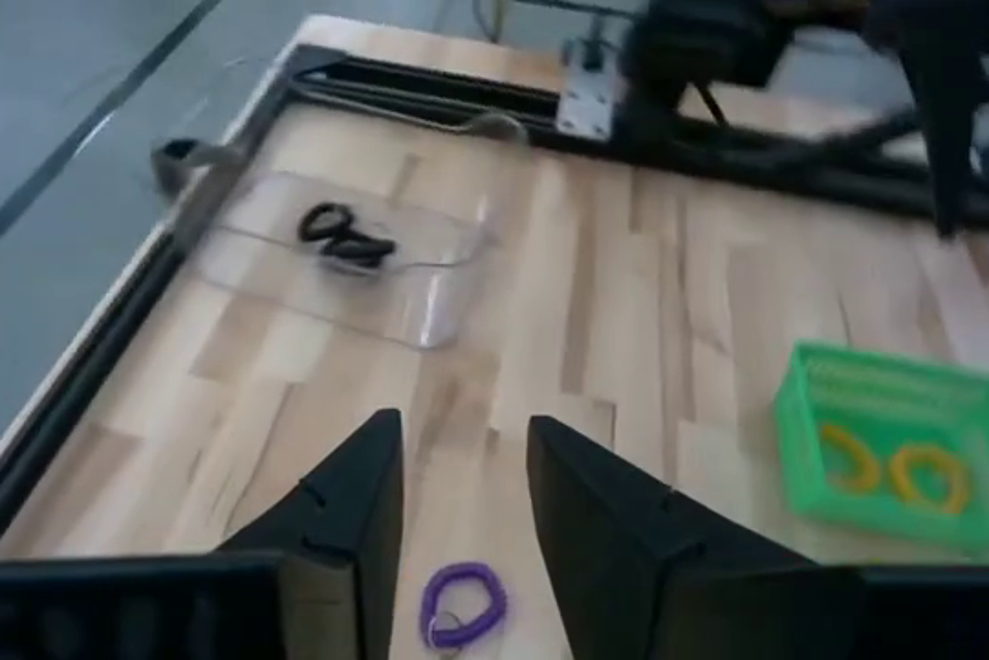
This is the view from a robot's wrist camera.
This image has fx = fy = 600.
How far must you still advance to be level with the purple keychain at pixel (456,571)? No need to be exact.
19 centimetres in the pointing direction.
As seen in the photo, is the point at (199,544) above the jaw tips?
No.
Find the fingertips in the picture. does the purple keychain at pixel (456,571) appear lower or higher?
The purple keychain at pixel (456,571) is lower in the picture.
